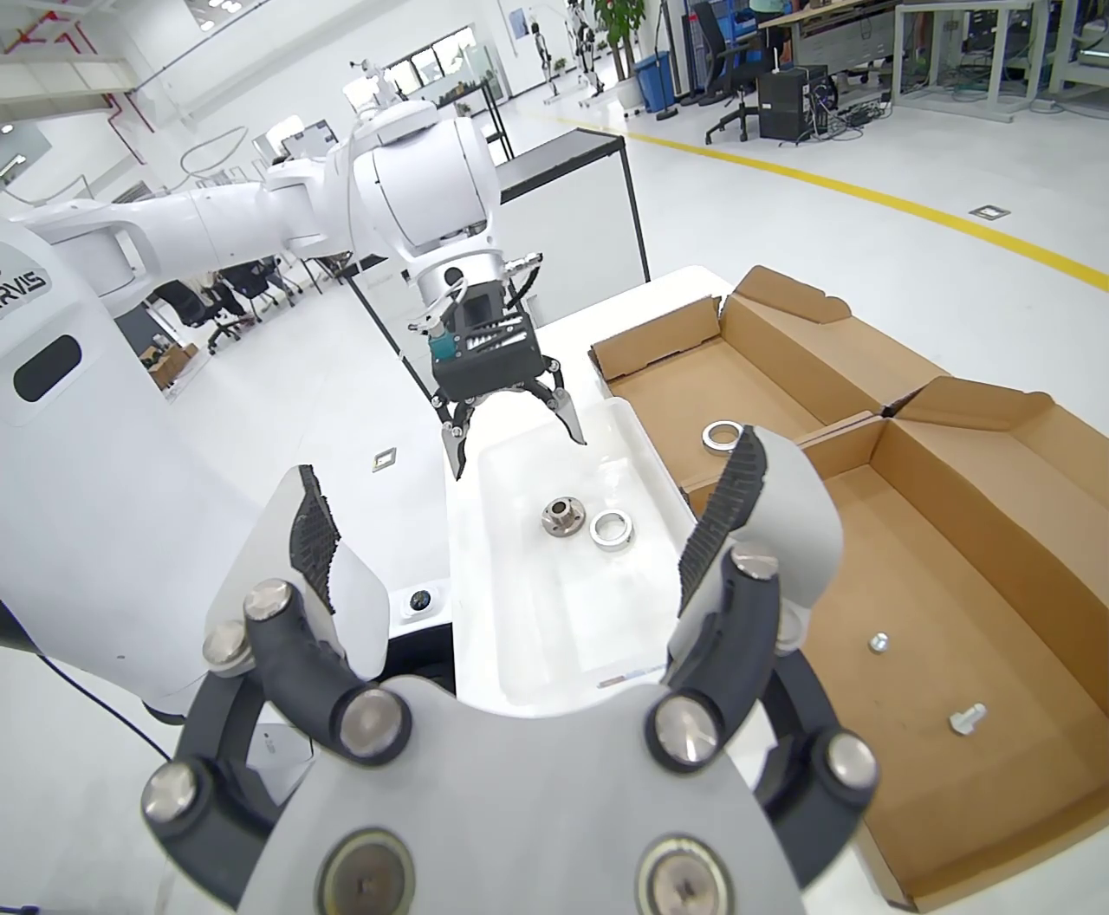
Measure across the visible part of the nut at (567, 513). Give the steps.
True size ≈ 5.6 cm
Edges: (543, 527), (583, 506)
Size in pixels = sqrt((583 - 543)^2 + (527 - 506)^2) = 45 px
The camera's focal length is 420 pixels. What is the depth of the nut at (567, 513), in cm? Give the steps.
Depth = focal length * true size / size in pixels = 420 * 5.6 / 45 = 52.3 cm
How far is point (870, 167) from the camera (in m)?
2.23
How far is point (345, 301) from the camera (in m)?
4.08
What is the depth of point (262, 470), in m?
2.34
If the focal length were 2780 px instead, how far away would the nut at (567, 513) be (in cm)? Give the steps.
Depth = focal length * true size / size in pixels = 2780 * 5.6 / 45 = 346.0 cm
